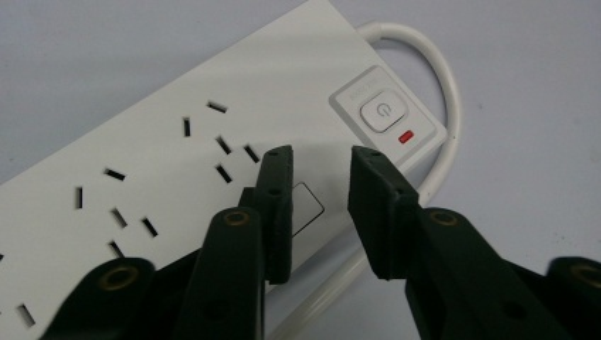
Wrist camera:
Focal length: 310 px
**Is the right half of the image free of the power strip?**
yes

**Suppose the power strip and the red-marked switch switched positions. On which side of the red-marked switch would the power strip then be, left or right?**
right

